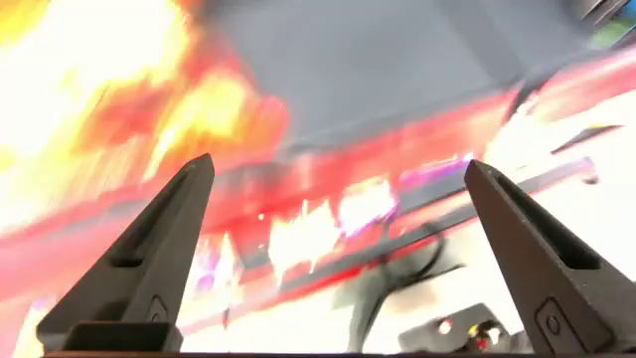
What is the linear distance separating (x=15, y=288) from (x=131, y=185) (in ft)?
0.35

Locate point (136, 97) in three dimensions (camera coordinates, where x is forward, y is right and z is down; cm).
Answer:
(17.4, -9.6, -4.7)

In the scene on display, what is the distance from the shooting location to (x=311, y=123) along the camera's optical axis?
0.21 metres

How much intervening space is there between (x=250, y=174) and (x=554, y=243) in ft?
0.50

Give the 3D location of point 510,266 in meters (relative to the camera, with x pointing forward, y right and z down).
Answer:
(0.102, 0.060, 0.025)

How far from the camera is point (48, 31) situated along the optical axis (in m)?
0.15

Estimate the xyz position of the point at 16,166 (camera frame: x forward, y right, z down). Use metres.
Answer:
(0.186, -0.171, -0.011)

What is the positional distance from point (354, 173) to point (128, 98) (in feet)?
0.45

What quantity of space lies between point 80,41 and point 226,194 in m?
0.10

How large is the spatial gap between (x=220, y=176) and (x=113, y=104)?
0.07 m

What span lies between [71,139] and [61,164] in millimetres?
22

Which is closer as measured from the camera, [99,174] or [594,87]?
[99,174]

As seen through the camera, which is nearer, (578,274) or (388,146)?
(578,274)

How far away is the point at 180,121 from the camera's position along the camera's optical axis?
0.632ft

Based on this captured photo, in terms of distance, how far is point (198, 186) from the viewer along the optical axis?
0.366ft

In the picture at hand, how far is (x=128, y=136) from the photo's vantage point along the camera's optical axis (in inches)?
7.41

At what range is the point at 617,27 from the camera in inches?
9.08

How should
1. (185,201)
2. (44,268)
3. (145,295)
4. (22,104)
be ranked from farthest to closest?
(44,268) → (22,104) → (185,201) → (145,295)

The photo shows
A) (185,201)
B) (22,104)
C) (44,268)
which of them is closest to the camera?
(185,201)

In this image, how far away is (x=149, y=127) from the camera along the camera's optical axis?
188 mm

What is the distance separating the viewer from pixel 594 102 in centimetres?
25.3

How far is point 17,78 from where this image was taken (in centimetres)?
16.1
